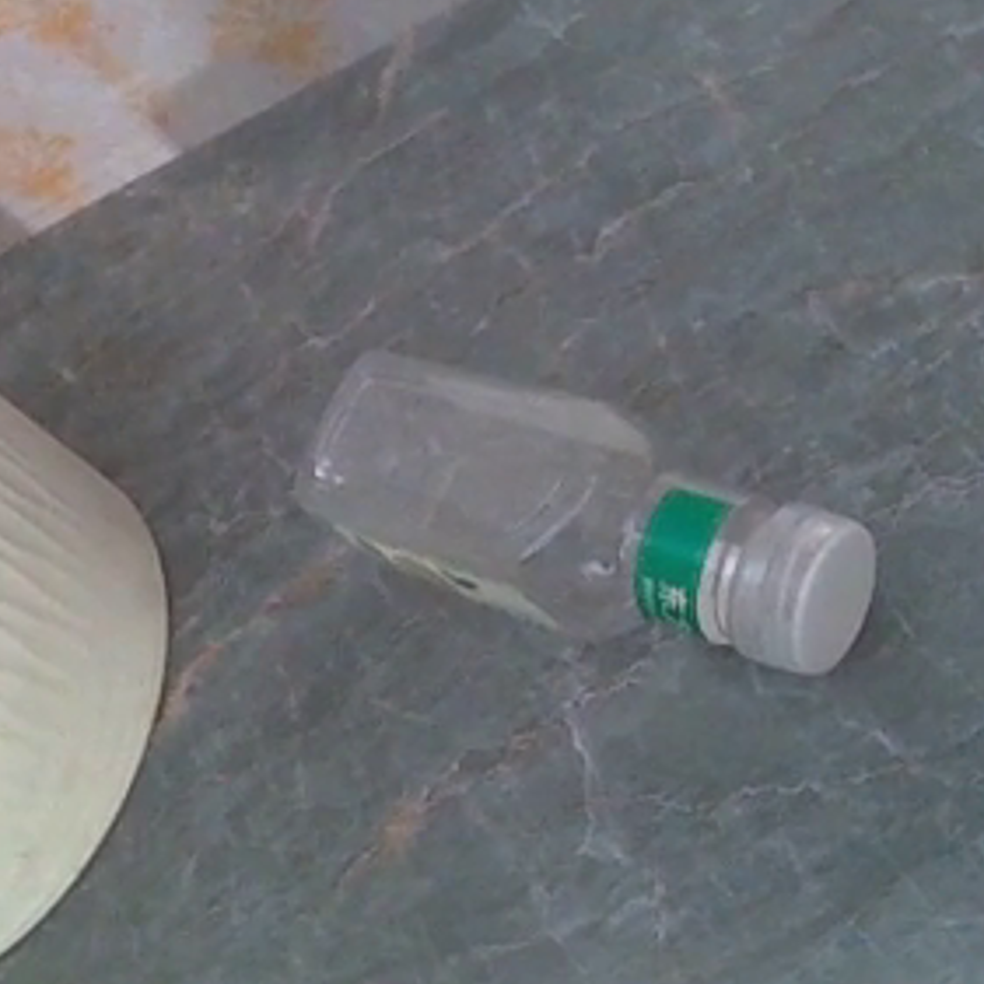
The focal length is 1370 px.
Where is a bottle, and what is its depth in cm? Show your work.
Position in the image: (523, 499)
Endpoints: (326, 416), (859, 629)
Apparent span = sqrt((859 - 326)^2 + (629 - 416)^2) = 574 px
Real span: about 16.3 cm
Depth = focal length * real span / apparent span = 1370 * 16.3 / 574 = 38.9 cm
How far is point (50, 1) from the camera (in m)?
0.561
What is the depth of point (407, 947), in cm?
39.1
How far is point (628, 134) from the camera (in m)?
0.476
